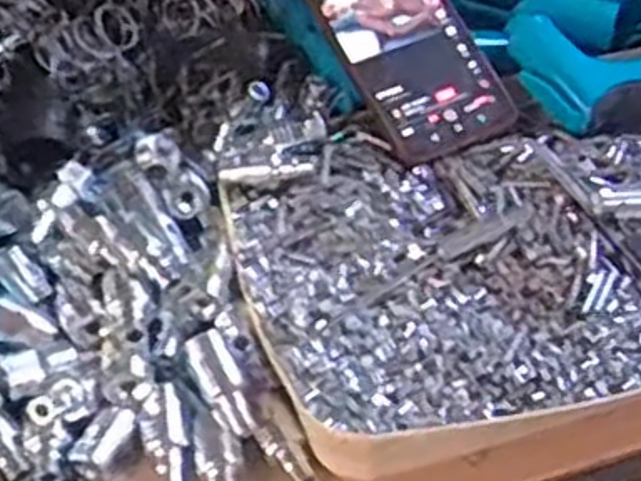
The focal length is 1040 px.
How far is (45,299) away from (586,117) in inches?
12.17

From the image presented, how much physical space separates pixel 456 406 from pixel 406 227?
0.113 meters

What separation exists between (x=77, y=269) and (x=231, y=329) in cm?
10.5

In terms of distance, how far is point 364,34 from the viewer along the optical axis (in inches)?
24.40

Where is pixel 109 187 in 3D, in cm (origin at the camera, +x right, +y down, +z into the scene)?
(-10.9, -2.8, 59.6)

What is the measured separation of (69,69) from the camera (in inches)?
24.01

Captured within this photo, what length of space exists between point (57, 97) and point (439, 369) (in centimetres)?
26.2

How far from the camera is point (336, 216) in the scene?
1.859ft

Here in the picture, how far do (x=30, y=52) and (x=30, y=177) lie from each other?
0.070m

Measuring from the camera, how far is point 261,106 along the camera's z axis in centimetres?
62.8

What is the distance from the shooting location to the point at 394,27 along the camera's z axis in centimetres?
62.4

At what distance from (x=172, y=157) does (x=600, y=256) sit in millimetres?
245

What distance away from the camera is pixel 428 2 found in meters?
0.628

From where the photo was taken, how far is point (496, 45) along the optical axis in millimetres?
631

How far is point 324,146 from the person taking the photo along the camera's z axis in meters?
0.600

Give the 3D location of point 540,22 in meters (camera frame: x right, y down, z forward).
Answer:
(0.133, -0.134, 0.624)

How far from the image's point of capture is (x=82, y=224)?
1.917 ft

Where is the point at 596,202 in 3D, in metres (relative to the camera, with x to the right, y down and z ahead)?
(0.147, -0.020, 0.543)
